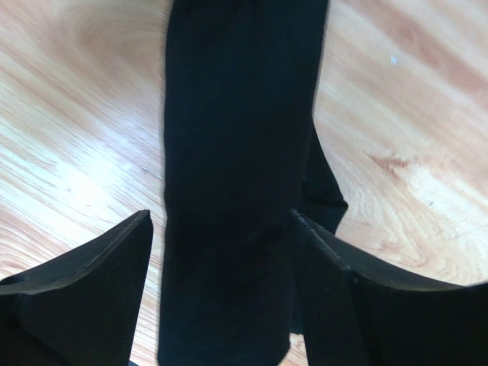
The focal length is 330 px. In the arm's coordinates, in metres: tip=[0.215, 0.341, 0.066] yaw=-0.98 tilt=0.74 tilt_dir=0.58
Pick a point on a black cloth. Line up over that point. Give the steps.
Black cloth: at (242, 56)
Where the gripper would land: (217, 199)
Gap right in the picture: about 0.015 m
Gap up in the picture: about 0.081 m
Picture right, in the arm's axes = (cos(yaw), sin(yaw)) = (cos(-0.98), sin(-0.98)) = (0.557, -0.830)
Picture up, in the arm's axes = (-sin(yaw), cos(yaw)) = (0.830, 0.557)
Move = gap right * picture right + gap up * picture up = 0.015 * (0.557, -0.830) + 0.081 * (0.830, 0.557) = (0.076, 0.033) m
New position = tip + move = (0.215, 0.341) + (0.076, 0.033) = (0.291, 0.374) m
Distance to move = sqrt(0.076^2 + 0.033^2) = 0.083 m
Lined up before the move (within 0.02 m)? 0.083 >= 0.02, so no
